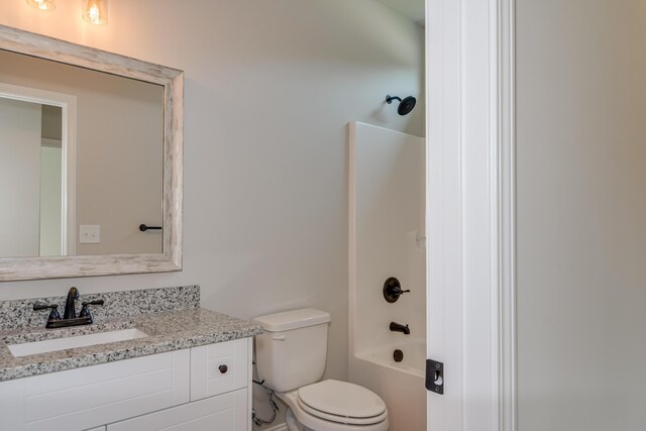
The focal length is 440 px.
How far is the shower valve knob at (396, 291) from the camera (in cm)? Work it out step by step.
Opposite edges: (389, 277), (407, 293)
Actual size: about 16.6 cm
Size in the image = sqrt((407 - 389)^2 + (293 - 277)^2) = 24 px
Distance from the camera = focal length * actual size / size in the image = 440 * 16.6 / 24 = 304.3 cm
